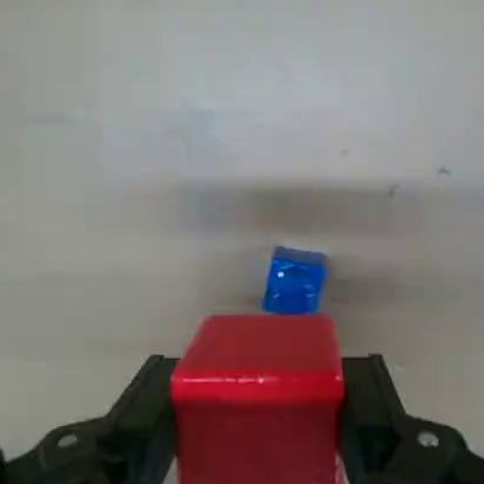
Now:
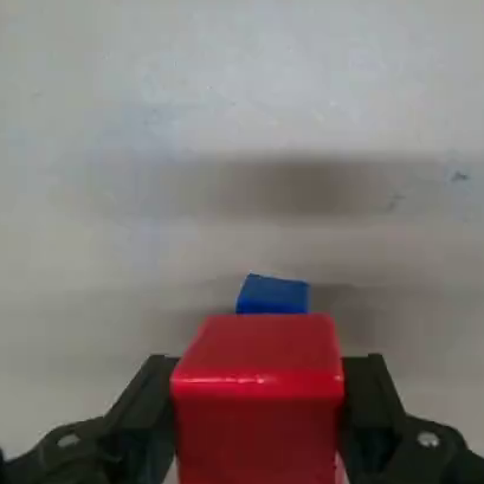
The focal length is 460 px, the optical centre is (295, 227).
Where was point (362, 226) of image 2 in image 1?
[369, 207]
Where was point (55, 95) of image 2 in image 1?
[134, 99]
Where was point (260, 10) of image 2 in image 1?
[296, 39]
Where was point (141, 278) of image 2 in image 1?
[193, 245]
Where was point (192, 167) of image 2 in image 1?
[238, 157]
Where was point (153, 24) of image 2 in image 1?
[213, 47]
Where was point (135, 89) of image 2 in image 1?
[197, 96]
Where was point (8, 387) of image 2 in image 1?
[79, 333]
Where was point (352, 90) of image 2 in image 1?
[363, 101]
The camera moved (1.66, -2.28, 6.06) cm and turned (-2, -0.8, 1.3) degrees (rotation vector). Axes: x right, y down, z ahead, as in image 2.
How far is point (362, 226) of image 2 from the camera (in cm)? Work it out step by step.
In image 1: (369, 207)
Lens distortion: small
With the camera's turn undone = (369, 207) rotated by (2, 0.8, -1.3) degrees = (375, 189)
Parallax in y = 189 − 226 = -37 px
Pixels from centre = 189 − 227 = -38 px
Depth = (focal length × move down − pixels from centre × move ahead) ÷ parallax = (460 × (-2.28) − (-38) × 6.06) ÷ (-37) = (-1048.8 − (-230.28)) ÷ (-37) = -818.52 ÷ (-37) = 22.1 cm
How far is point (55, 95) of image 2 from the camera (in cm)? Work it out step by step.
In image 1: (134, 99)
Lens distortion: small
With the camera's turn undone = (134, 99) rotated by (2, 0.8, -1.3) degrees = (137, 86)
Parallax in x = 137 − 55 = 82 px
Pixels from centre = 137 − 295 = -158 px
Depth = (focal length × move right − pixels from centre × move ahead) ÷ parallax = (460 × 1.66 − (-158) × 6.06) ÷ 82 = (763.6 − (-957.48)) ÷ 82 = 1721.08 ÷ 82 = 21.0 cm
